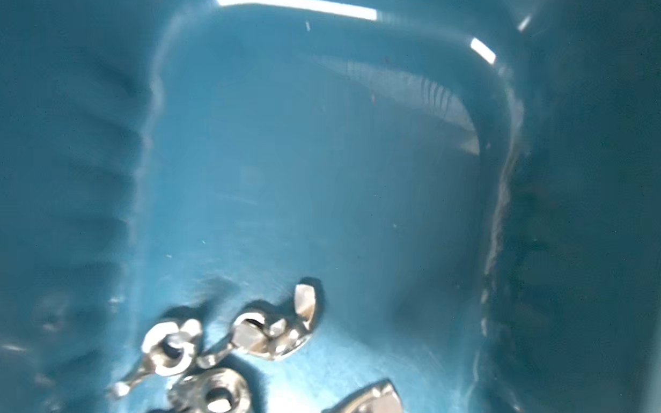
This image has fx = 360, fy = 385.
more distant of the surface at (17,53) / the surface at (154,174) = the surface at (154,174)
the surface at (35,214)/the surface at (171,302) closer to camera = the surface at (35,214)
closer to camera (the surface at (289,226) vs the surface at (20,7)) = the surface at (20,7)
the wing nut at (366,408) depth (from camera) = 0.134 metres
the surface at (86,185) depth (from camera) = 0.123 metres
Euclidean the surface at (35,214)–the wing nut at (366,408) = 0.125 metres
